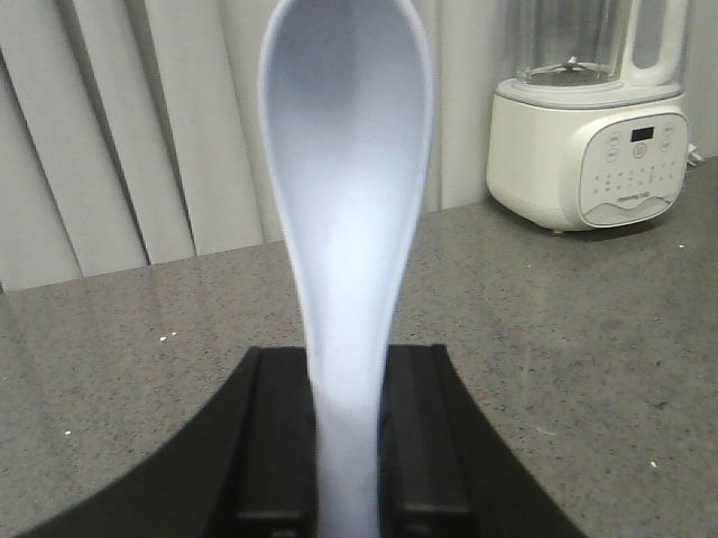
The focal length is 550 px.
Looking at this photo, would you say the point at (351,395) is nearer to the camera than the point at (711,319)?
yes

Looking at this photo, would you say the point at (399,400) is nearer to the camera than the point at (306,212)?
yes

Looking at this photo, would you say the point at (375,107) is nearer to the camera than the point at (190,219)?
yes

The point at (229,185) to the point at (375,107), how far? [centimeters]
about 62.0 cm

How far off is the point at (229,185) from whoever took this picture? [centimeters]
about 71.9 cm

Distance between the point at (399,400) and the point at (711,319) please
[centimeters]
about 55.4 cm

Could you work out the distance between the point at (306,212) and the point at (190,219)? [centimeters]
about 64.2 cm

